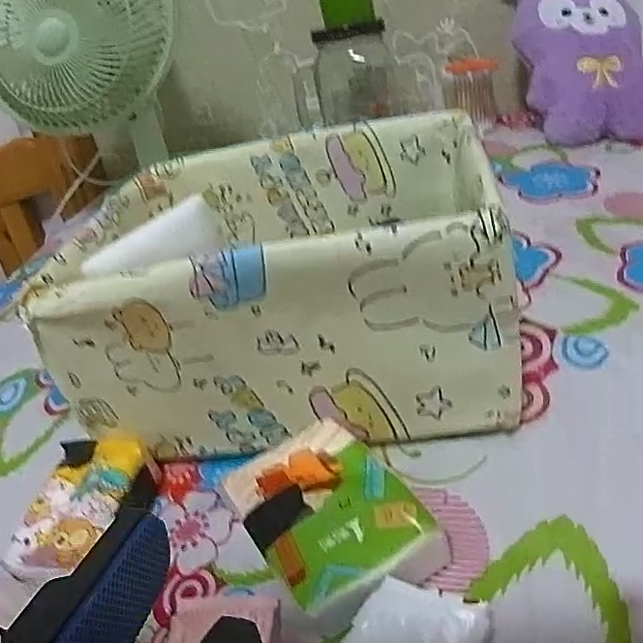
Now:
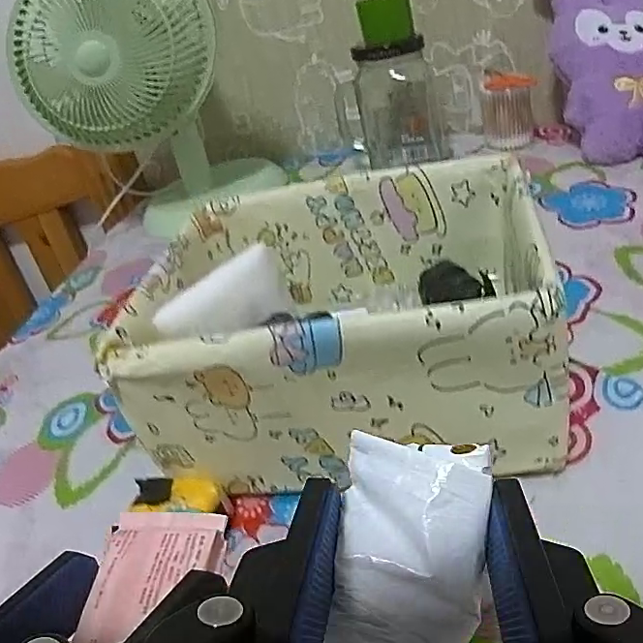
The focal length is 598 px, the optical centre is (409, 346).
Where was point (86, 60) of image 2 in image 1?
[45, 39]
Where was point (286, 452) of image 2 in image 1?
[212, 406]
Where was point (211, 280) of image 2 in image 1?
[145, 230]
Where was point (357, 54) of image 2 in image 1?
[317, 36]
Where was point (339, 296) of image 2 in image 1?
hidden
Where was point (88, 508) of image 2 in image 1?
[17, 480]
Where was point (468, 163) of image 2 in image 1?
[418, 120]
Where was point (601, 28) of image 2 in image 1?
[565, 11]
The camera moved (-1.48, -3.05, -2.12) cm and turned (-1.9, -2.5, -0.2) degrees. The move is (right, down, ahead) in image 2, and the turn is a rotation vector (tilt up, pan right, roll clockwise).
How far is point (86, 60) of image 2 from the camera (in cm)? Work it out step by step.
Match in image 1: (45, 39)
Lens distortion: too large to triangulate
Depth by eye: about 42.2 cm
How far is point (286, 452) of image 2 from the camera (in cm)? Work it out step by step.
Match in image 1: (212, 406)
Lens distortion: too large to triangulate
Depth by eye: about 25.5 cm
